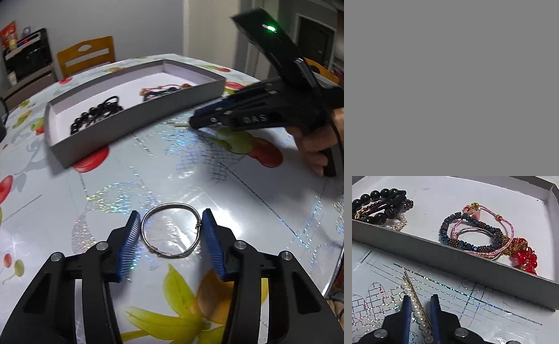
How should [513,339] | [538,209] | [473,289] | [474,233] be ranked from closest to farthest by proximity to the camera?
1. [513,339]
2. [473,289]
3. [474,233]
4. [538,209]

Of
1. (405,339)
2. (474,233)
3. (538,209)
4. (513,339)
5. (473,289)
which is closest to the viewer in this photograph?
(405,339)

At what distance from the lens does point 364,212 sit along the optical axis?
179 mm

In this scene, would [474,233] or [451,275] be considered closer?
[451,275]

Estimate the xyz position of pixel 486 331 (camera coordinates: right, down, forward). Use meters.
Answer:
(0.025, 0.054, 0.120)

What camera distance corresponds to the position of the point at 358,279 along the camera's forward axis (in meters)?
0.14

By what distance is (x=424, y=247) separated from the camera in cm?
12.8

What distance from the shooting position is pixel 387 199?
0.19m

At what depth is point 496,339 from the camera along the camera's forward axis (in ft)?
0.38

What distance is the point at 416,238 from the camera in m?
0.12

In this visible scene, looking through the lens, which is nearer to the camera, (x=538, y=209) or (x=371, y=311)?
(x=371, y=311)

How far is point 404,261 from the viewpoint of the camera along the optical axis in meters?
0.15

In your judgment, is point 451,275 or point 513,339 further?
point 451,275

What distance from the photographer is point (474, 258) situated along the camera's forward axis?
0.388ft

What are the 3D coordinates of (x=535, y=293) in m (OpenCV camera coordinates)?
(0.065, 0.026, 0.124)

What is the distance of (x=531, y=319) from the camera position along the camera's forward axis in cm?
12.8

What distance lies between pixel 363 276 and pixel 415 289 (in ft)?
0.17

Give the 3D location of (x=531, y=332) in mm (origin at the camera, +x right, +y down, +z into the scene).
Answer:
(65, 58, 121)

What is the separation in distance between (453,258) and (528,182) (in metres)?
0.20

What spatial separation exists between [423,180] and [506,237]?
170mm

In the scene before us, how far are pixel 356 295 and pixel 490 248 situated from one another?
131 mm

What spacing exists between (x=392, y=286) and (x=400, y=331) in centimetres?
6.4

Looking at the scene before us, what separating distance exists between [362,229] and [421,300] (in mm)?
85
